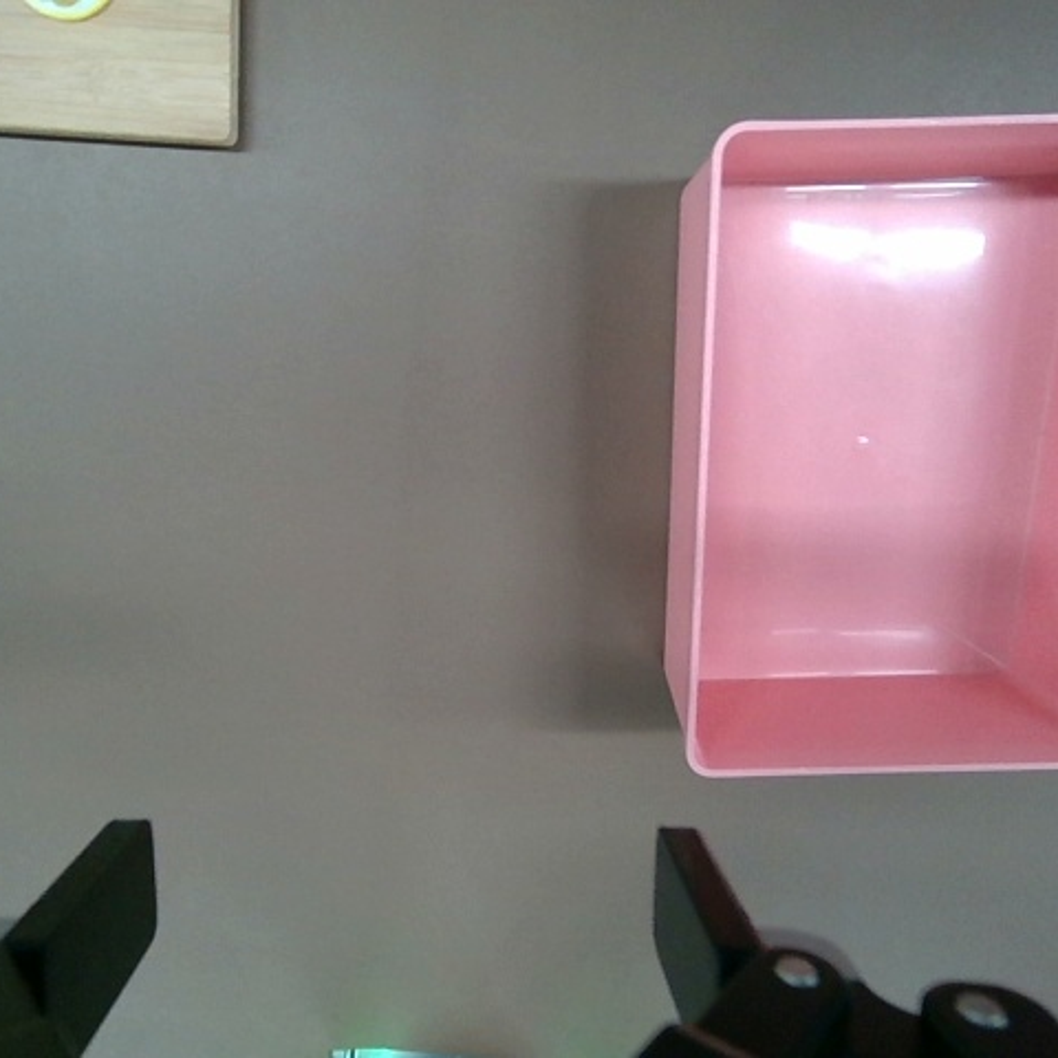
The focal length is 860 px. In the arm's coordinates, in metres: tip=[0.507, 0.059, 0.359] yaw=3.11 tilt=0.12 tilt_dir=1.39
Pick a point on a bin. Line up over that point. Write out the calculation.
Bin: pixel (706, 441)
Where the gripper would land: (454, 493)
Gap right in the image ≈ 0.123 m
Gap up in the image ≈ 0.043 m
Image right, in the arm's axes = (cos(yaw), sin(yaw)) = (cos(3.11), sin(3.11)) = (-1.000, 0.032)
Image up, in the arm's axes = (-sin(yaw), cos(yaw)) = (-0.032, -1.000)
Move = gap right * image right + gap up * image up = 0.123 * (-1.000, 0.032) + 0.043 * (-0.032, -1.000) = (-0.124, -0.039) m
Target = tip + move = (0.507, 0.059) + (-0.124, -0.039) = (0.383, 0.020) m
Length of the move = sqrt((-0.124)^2 + (-0.039)^2) = 0.130 m
Lined up already (within 0.02 m)? 0.130 >= 0.02, so no
